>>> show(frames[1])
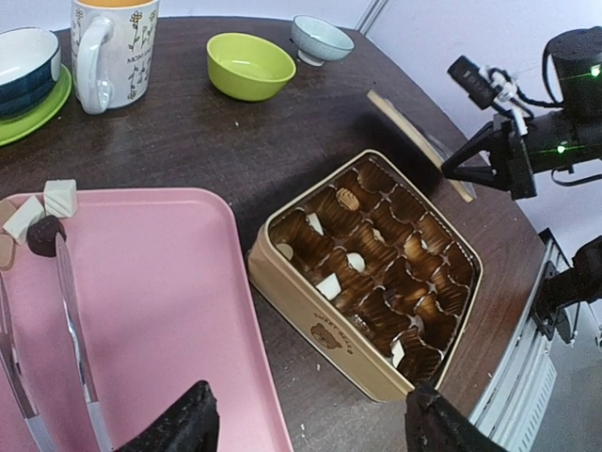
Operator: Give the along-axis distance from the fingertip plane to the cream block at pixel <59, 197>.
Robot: 4.6 inches
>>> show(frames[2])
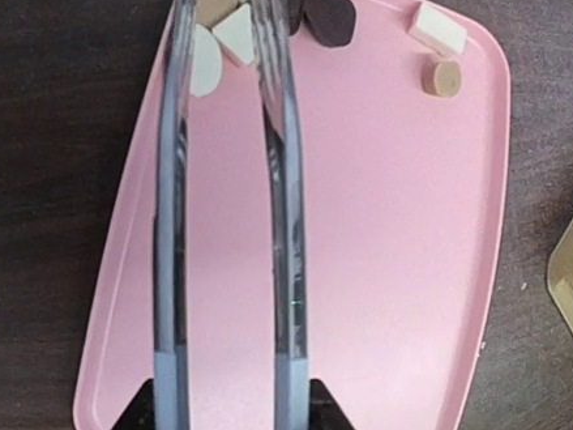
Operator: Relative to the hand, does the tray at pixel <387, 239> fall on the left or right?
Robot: right
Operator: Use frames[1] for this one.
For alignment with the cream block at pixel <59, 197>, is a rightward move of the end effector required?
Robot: no
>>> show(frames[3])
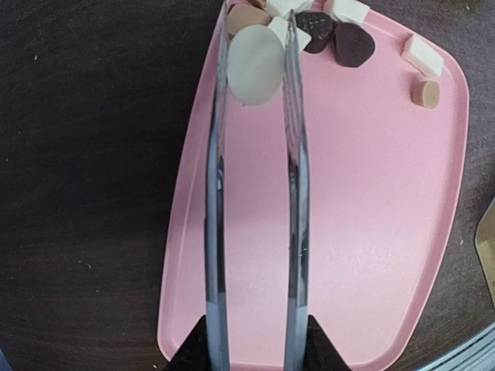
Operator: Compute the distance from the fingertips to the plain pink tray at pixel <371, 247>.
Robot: 5.1 inches
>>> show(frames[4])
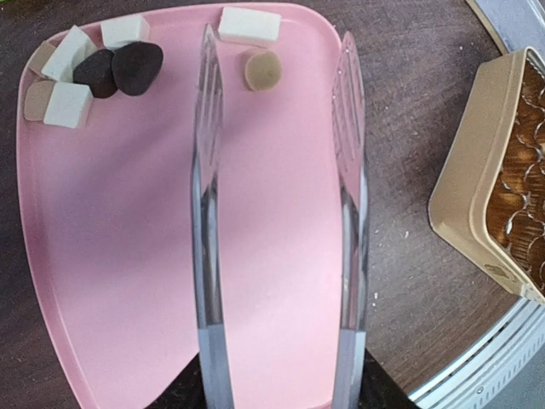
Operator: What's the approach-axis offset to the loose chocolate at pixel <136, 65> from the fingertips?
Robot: 3.7 inches
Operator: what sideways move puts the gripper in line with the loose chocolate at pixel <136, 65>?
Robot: 3.3 inches left
